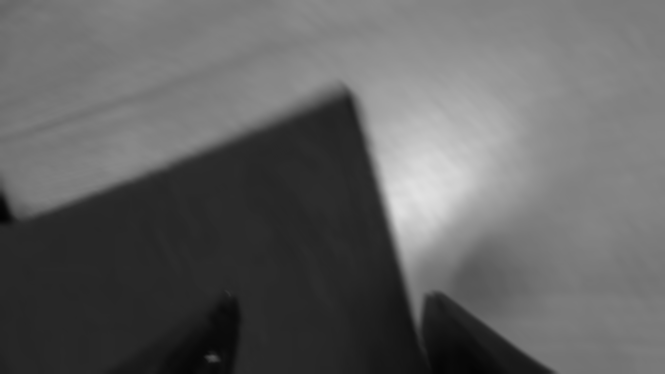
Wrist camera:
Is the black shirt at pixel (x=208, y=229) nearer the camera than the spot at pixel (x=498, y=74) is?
No.
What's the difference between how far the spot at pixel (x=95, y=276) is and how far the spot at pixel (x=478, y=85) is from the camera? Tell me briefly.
Estimated 0.10 metres.
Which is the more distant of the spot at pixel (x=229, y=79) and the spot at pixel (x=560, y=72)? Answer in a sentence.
It's the spot at pixel (x=229, y=79).
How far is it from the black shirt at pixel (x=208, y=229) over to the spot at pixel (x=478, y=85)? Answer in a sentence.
My estimate is 0.23 metres.
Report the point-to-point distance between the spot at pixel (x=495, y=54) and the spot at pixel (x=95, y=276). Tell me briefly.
Around 0.38 metres.
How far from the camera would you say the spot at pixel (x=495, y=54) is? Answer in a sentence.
The camera is 0.21 metres from the spot at pixel (x=495, y=54).
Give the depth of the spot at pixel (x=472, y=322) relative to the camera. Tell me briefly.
Looks like 0.07 metres.
